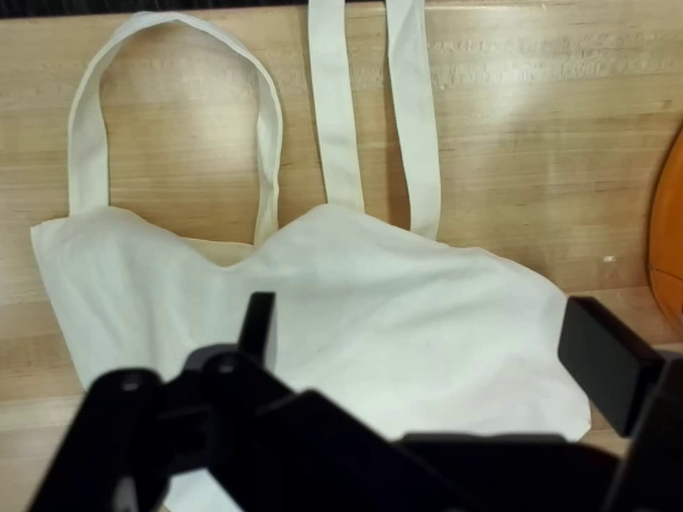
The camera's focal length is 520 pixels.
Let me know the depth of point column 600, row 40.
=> about 348 millimeters
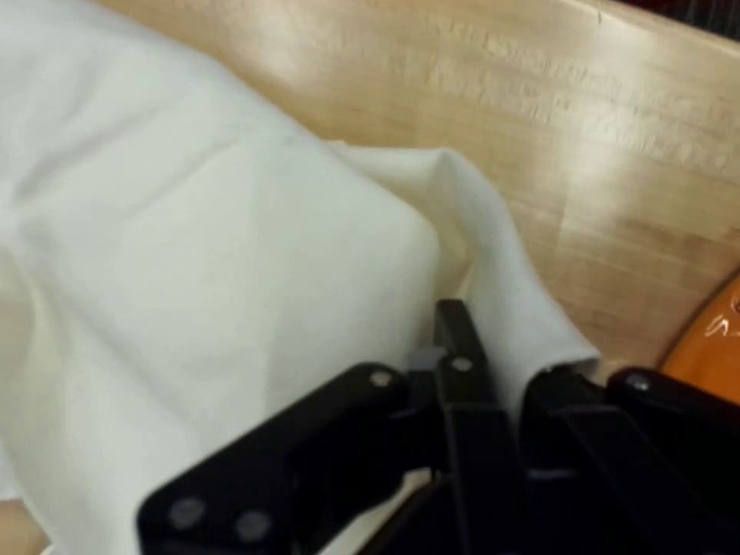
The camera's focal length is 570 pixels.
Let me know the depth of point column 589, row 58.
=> about 229 millimeters
